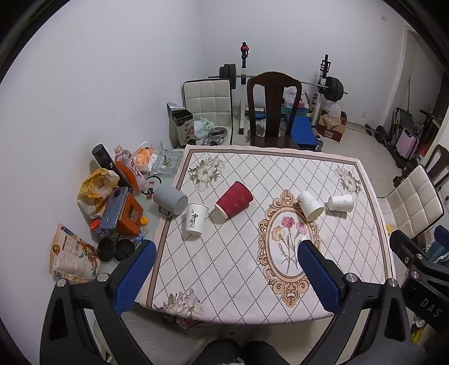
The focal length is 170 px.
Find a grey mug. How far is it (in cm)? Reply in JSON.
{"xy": [172, 200], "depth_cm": 55.1}
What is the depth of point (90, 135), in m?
0.479
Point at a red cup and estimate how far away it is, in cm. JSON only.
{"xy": [237, 198], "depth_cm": 55.2}
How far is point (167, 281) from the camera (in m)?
0.462
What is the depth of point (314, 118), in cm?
201.8
